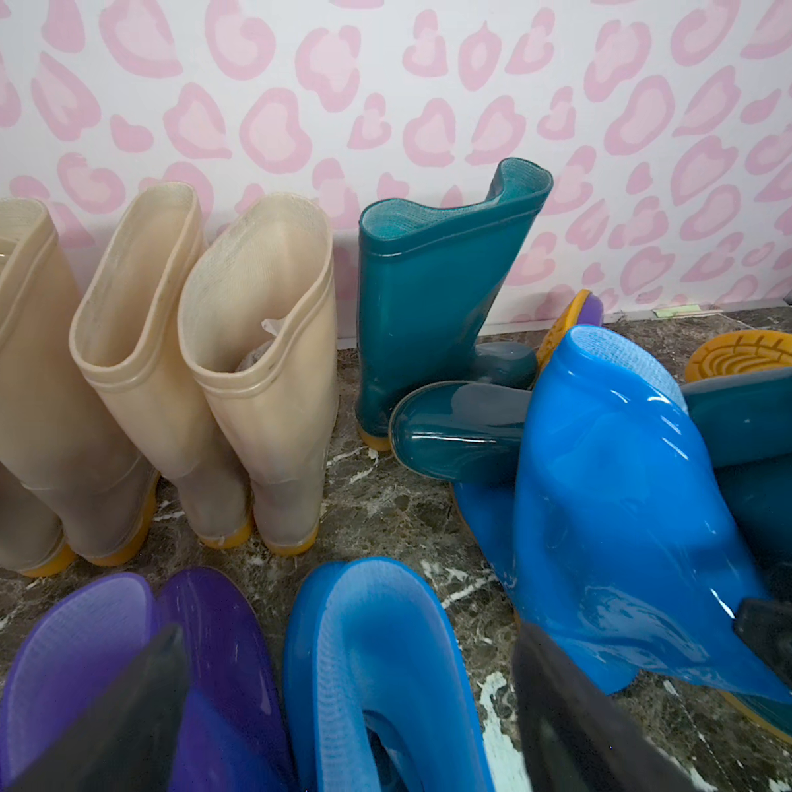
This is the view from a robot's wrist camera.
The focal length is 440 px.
[request] To put a marker next to the teal boot @ (438, 257) on the side farthest from the beige boot @ (263, 282), should it go on the right or left of the teal boot @ (438, 257) in the photo?
[reply] Right.
[request] Gripper's leading side when heading for the beige boot @ (263, 282), camera view: left or right?
[reply] Left.
[request] If horizontal pixel positions are counted from the image's right edge, is the teal boot @ (438, 257)'s value larger or smaller than the gripper's?
[reply] Smaller.
